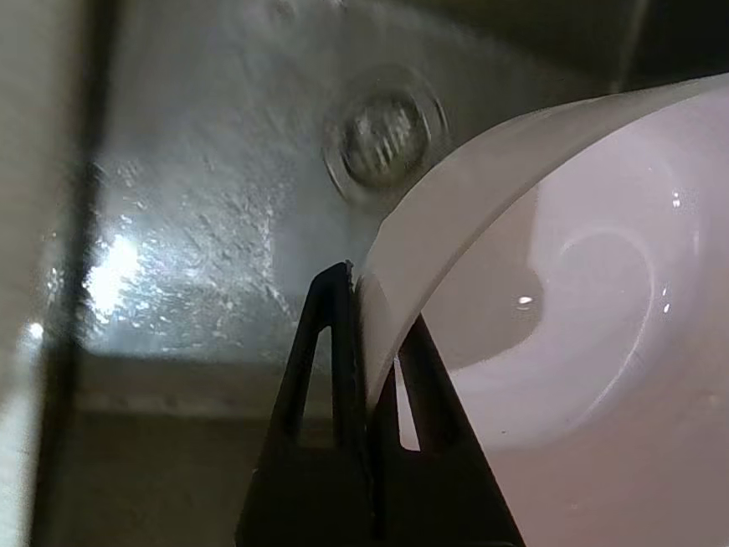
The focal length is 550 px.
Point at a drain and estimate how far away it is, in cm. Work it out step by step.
Pixel: (384, 145)
Edge pixels: (335, 183), (429, 87)
Span in the image = √((429 − 335)² + (183 − 87)²) = 134 px
Physical span ≈ 11.9 cm
Depth = focal length × physical span ÷ span in the image = 550 × 11.9 ÷ 134 = 48.8 cm
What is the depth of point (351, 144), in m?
0.478
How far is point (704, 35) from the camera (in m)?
0.520
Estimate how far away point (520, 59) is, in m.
0.497
